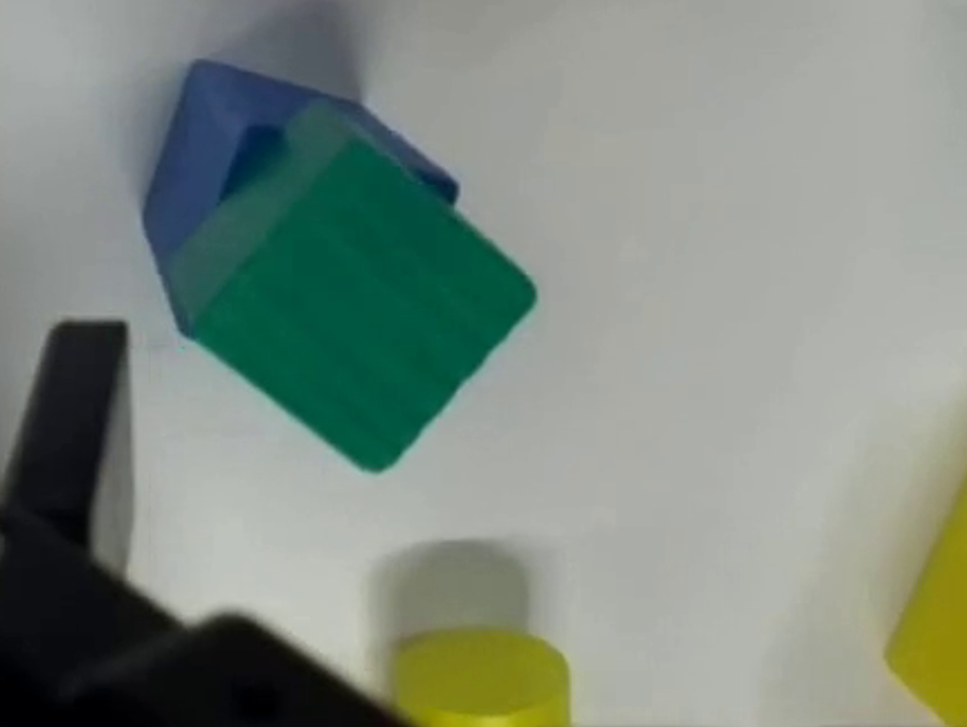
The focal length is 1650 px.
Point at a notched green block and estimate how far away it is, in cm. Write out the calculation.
Location: (351, 298)
Opposite edges: (259, 388), (432, 192)
Size in the image = √((432 − 259)² + (388 − 192)²) = 261 px
Actual size ≈ 2.9 cm
Distance = focal length × actual size / size in the image = 1650 × 2.9 / 261 = 18.3 cm
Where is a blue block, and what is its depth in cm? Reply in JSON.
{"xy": [250, 122], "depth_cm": 21.8}
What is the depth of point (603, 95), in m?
0.28
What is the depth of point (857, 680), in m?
0.31
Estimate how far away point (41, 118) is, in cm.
26.2
